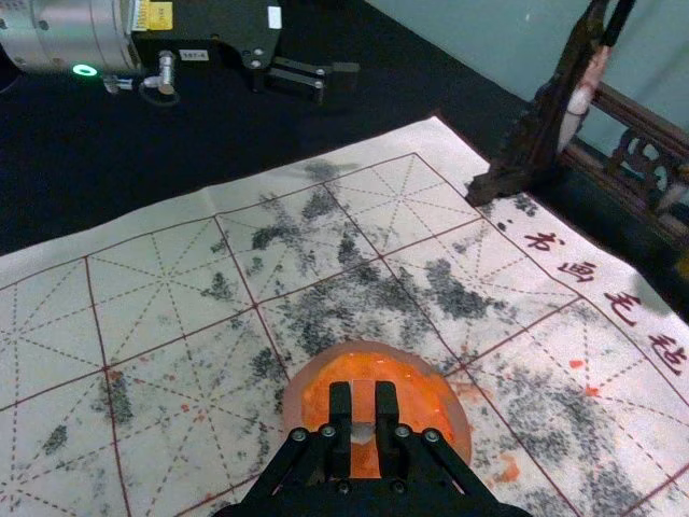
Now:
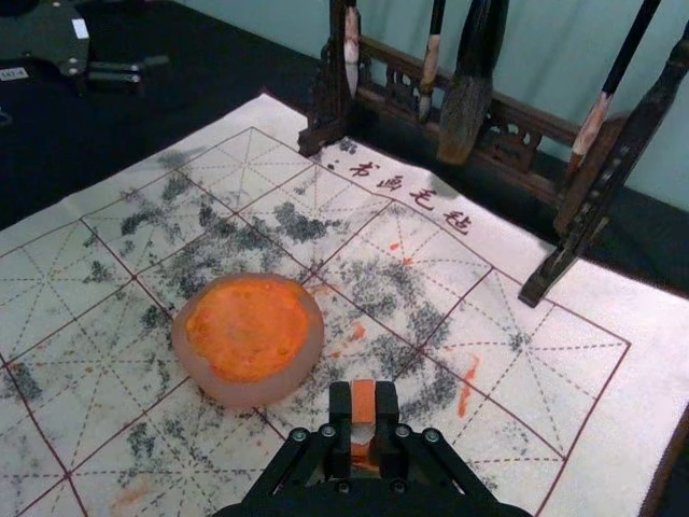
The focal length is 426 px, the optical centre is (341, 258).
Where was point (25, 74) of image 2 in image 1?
[206, 58]
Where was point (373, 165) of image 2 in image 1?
[555, 238]
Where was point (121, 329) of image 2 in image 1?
[228, 366]
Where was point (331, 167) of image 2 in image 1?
[501, 227]
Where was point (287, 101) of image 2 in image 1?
[462, 133]
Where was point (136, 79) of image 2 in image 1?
[318, 84]
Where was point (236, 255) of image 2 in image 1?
[372, 312]
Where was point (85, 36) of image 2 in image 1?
[277, 26]
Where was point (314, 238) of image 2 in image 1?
[470, 318]
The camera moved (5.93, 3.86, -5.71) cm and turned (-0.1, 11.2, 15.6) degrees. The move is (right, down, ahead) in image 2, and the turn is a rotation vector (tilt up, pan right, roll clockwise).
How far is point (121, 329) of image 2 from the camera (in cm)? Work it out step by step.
Same point in image 1: (228, 366)
Lens distortion: small
With the camera's turn undone = (228, 366) rotated by (0.1, -11.2, -15.6) degrees = (171, 412)
Disparity in y = 412 - 329 = 83 px
Pixels from centre = 412 - 258 = 154 px
Depth = (focal length * move down - pixels from centre * move ahead) / disparity = (426 * 3.86 - 154 * (-5.71)) / 83 = (1644.36 - (-879.34)) / 83 = 2523.7 / 83 = 30.4 cm
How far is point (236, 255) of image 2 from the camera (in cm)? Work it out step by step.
Same point in image 1: (372, 312)
Lens distortion: small
With the camera's turn undone = (372, 312) rotated by (0.1, -11.2, -15.6) degrees = (303, 312)
Disparity in x = 303 - 236 = 67 px
Pixels from centre = 303 - 341 = -38 px
Depth = (focal length * move right - pixels from centre * move ahead) / disparity = (426 * 5.93 - (-38) * (-5.71)) / 67 = (2526.18 - 216.98) / 67 = 2309.2 / 67 = 34.5 cm
